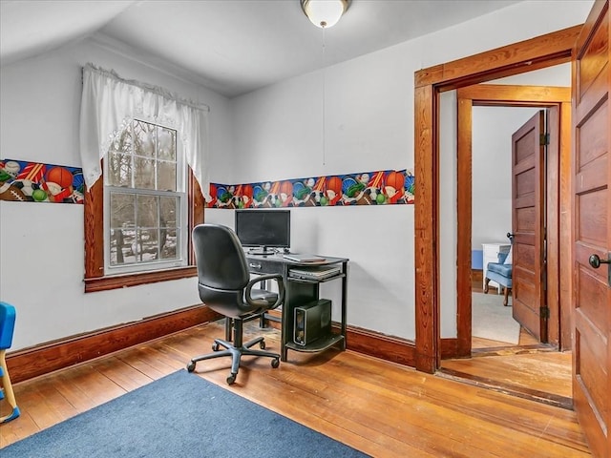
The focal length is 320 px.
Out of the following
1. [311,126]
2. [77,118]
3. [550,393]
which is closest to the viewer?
[550,393]

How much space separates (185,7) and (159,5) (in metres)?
0.16

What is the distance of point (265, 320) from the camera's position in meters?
3.30

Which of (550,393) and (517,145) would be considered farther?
(517,145)

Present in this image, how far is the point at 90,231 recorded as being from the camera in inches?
96.4

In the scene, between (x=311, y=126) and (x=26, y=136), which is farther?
(x=311, y=126)

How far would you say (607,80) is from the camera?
1.24m

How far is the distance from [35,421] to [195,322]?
5.10ft

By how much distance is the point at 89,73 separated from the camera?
2408 millimetres

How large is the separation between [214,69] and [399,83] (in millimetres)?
1658

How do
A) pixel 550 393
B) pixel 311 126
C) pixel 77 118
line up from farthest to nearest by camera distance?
1. pixel 311 126
2. pixel 77 118
3. pixel 550 393

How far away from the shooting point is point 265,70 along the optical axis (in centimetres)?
295

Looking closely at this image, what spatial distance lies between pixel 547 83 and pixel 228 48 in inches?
104

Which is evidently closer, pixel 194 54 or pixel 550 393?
pixel 550 393

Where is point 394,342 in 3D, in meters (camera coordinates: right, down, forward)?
(0.69, 0.88, 2.49)

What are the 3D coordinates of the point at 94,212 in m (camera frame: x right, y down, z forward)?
(-1.63, -0.13, 2.47)

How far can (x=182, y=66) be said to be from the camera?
288cm

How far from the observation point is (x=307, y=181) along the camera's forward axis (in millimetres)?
3027

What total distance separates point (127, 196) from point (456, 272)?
9.28 feet

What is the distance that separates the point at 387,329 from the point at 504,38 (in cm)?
218

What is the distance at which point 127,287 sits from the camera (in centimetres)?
270

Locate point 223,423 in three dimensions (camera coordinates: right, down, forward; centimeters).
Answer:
(-44, 104, 172)

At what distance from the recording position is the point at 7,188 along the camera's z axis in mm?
2053
